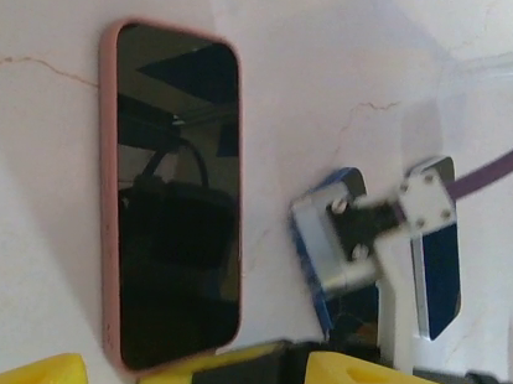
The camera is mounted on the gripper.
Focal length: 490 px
Q1. Suppose you trimmed away the left half of the picture. Would most of the phone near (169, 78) remain?
A1. no

Q2. If the phone swapped spots with whatever lies at the centre of the frame, would the phone head right or left?
A2. right

